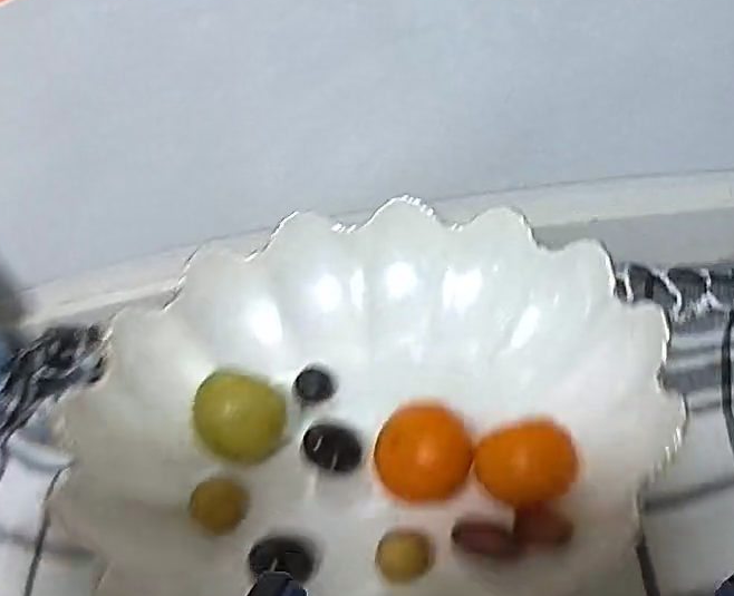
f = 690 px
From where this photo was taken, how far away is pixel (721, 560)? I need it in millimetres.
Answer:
around 250 millimetres
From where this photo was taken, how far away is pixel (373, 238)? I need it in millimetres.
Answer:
around 405 millimetres
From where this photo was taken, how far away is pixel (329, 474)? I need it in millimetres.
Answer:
around 324 millimetres
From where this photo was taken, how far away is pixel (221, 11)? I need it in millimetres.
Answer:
around 349 millimetres
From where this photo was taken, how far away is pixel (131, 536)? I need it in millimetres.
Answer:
around 277 millimetres
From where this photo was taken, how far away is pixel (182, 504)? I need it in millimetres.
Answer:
around 313 millimetres
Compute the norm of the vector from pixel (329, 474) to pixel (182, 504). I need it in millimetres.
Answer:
around 74 millimetres
